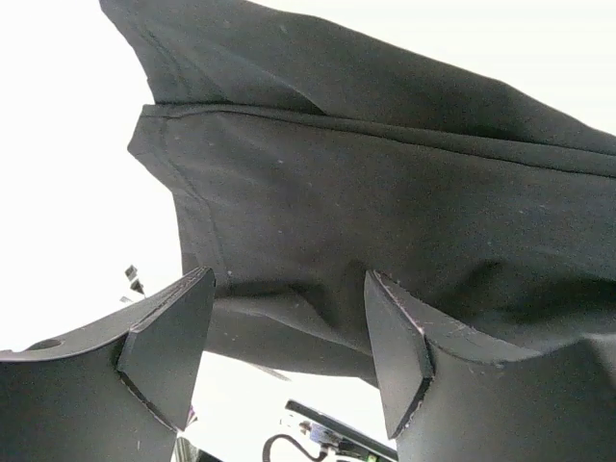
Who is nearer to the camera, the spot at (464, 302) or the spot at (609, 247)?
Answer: The spot at (609, 247) is the nearer one.
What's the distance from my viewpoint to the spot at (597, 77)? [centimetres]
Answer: The spot at (597, 77) sits about 10.6 cm away.
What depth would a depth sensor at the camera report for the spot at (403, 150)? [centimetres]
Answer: 12.9 cm or so.
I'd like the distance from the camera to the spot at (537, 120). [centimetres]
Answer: The depth is 11.3 cm.
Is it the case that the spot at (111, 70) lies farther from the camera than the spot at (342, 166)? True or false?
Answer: true
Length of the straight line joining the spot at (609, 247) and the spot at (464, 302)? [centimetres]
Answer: Close to 5.3 cm.
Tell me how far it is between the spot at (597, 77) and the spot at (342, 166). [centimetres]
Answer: About 8.0 cm, straight-line.
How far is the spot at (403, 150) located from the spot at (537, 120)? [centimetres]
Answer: It comes to 4.0 cm.
